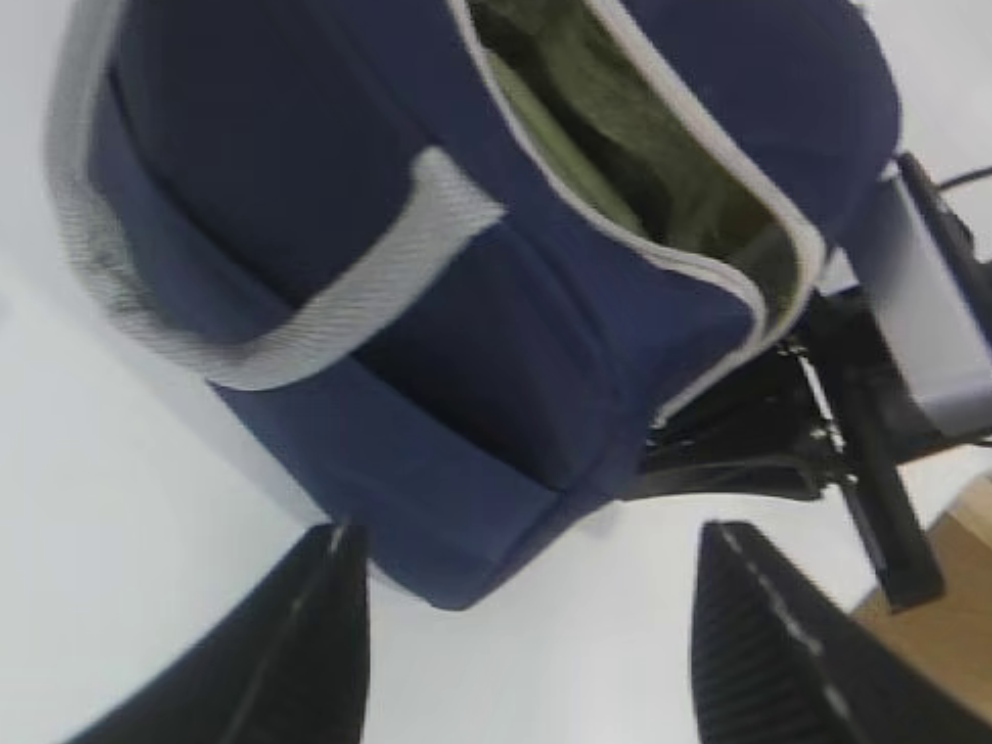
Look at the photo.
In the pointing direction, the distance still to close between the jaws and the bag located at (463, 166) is 9.8 centimetres.
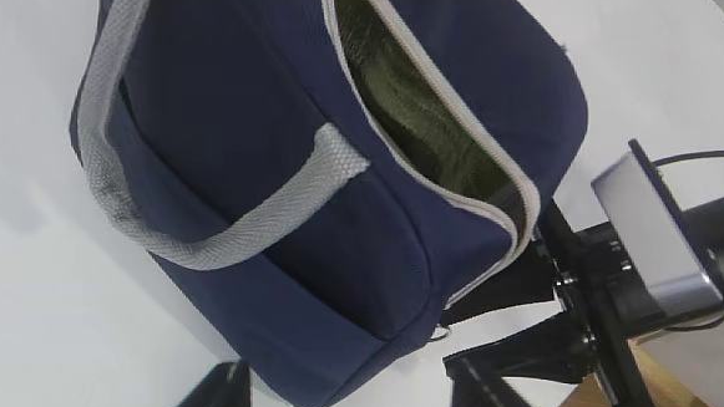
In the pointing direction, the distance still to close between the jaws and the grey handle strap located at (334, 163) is 8.7 centimetres.
